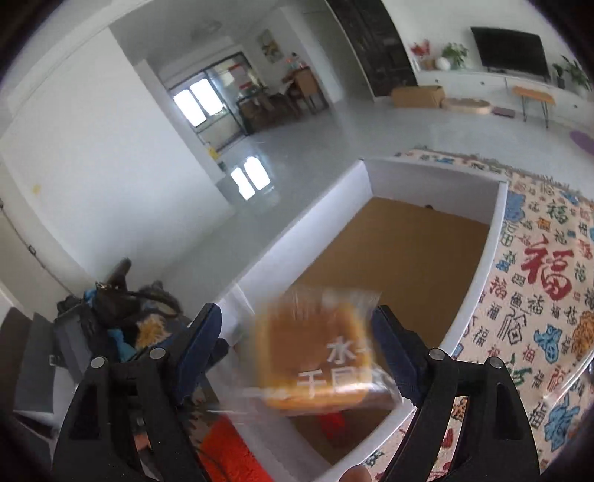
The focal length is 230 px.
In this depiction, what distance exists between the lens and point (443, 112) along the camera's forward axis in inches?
70.94

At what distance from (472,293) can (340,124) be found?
3.01 meters

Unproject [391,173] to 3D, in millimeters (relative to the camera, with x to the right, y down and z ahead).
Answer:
(190, -143, 408)

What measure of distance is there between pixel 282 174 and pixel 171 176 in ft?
3.66

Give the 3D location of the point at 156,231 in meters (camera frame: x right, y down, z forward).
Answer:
(-1.150, -0.121, 1.666)

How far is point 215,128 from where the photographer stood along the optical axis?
403.9cm

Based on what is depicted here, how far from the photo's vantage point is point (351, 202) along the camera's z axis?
1.509 feet

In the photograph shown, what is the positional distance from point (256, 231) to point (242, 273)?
1.40m

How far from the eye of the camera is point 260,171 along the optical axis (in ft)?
8.57

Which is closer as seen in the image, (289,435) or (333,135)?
(289,435)

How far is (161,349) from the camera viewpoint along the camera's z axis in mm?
68

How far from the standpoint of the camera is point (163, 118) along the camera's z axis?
4.581 ft

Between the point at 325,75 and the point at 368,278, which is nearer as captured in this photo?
the point at 368,278

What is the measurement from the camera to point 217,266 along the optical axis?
5.403ft

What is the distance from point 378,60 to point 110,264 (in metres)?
3.80

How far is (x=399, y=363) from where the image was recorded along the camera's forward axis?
0.07m

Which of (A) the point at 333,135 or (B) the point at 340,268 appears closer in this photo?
(B) the point at 340,268
